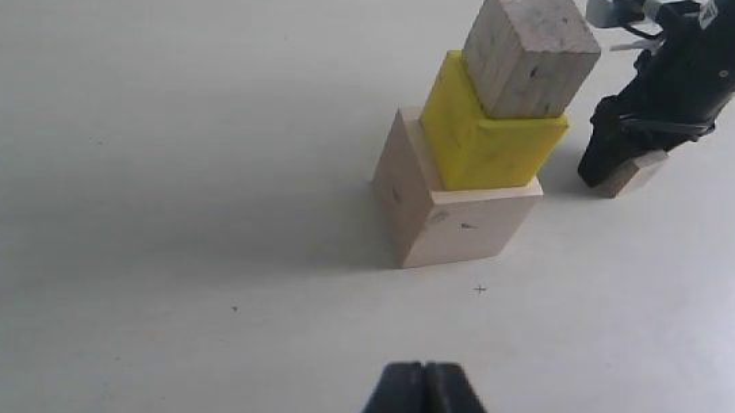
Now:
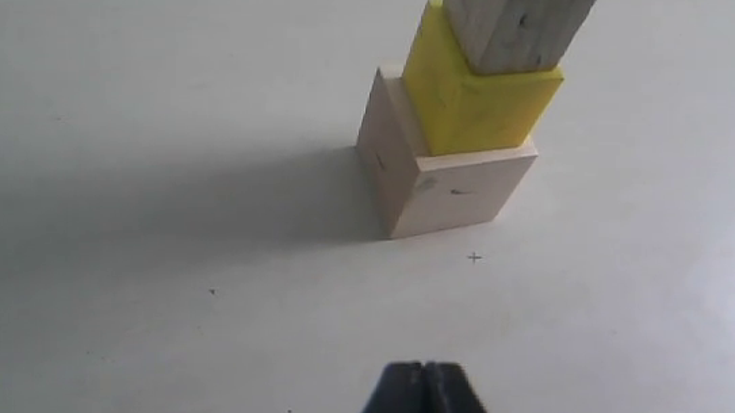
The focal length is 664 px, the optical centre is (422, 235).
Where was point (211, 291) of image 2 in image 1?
[233, 308]
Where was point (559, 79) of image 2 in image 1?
[564, 125]
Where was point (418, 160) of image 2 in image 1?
[433, 194]
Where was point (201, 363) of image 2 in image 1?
[221, 374]
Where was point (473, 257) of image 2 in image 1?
[478, 289]
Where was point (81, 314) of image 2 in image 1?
[113, 323]
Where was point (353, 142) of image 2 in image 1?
[370, 177]
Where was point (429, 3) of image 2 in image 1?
[449, 54]
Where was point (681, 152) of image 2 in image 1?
[676, 201]
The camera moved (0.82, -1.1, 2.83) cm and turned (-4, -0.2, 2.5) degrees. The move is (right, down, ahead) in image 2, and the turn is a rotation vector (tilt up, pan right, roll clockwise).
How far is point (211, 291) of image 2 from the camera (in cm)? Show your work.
Same point in image 1: (233, 308)
Lens distortion: small
Without the rotation = (233, 308) rotated by (4, 0.2, -2.5) degrees = (239, 269)
Shift in x = 239 - 211 = 28 px
Pixels from centre = 239 - 422 = -183 px
Depth = (focal length × move right - pixels from centre × move ahead) / shift = (664 × 0.82 - (-183) × 2.83) / 28 = (544.48 - (-517.89)) / 28 = 1062.37 / 28 = 37.9 cm
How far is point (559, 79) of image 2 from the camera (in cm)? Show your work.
Same point in image 1: (564, 125)
Lens distortion: small
Without the rotation = (564, 125) rotated by (4, 0.2, -2.5) degrees = (562, 70)
Shift in y = 70 - 79 = -9 px, too small to triangulate
Estimated depth ≈ 35.3 cm
